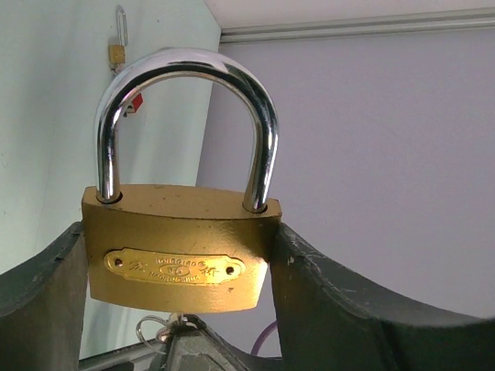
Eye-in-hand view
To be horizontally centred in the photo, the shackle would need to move right.
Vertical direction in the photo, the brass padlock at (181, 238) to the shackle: up.
